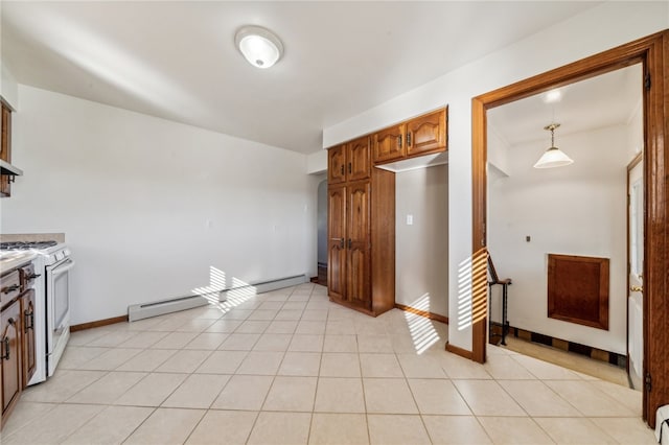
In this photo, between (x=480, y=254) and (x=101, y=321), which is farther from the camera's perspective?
(x=101, y=321)

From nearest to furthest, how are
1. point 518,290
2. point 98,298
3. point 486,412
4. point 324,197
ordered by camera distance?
point 486,412, point 98,298, point 518,290, point 324,197

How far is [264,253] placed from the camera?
416 centimetres

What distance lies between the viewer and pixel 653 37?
1.34 metres

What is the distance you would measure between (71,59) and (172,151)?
1310 mm

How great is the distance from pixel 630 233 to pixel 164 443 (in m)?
5.03

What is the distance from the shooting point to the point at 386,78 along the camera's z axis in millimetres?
2258

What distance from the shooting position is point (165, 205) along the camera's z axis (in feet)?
10.4

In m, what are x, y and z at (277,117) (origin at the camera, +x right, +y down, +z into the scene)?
(-0.74, -1.37, 3.10)

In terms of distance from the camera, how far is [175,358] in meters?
2.06

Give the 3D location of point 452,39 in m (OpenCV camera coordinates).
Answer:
(0.87, -1.36, 1.76)

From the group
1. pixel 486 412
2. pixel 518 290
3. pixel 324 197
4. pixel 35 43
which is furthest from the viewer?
pixel 324 197

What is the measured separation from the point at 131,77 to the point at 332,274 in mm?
3143

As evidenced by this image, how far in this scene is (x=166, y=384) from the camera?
5.65ft

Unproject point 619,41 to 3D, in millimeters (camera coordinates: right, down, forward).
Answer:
(1711, -1089, 1425)

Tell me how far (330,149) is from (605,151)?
3.72 m

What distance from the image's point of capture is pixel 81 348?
2225 millimetres

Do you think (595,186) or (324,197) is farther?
(324,197)

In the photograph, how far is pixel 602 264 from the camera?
3.20 metres

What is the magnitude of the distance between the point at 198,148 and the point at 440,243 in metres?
3.60

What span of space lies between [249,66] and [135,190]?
7.11 ft

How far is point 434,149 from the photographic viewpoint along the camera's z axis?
7.64ft

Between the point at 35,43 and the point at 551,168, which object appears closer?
the point at 35,43
